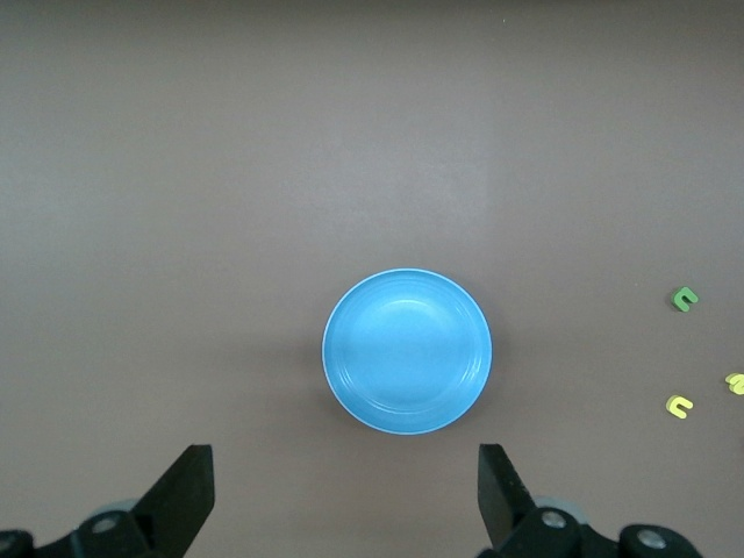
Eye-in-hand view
Which side would I find the blue plate @ <407, 351> on relative to my fingers, left or right?
right
gripper pushed 200 millimetres where it points... still short of the blue plate @ <407, 351>? (yes/no)
yes
